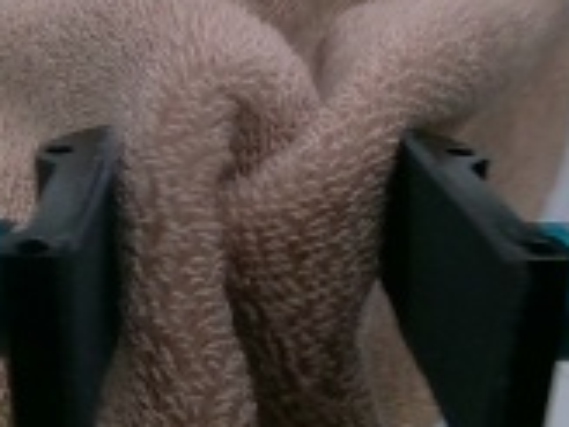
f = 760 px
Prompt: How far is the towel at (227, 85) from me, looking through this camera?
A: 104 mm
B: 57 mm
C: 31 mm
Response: A: 104 mm

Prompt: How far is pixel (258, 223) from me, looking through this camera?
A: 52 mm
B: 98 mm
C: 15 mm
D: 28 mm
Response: B: 98 mm

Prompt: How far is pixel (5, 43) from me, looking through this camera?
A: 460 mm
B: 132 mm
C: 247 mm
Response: B: 132 mm

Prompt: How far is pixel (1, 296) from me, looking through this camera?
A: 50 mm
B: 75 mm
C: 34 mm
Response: B: 75 mm

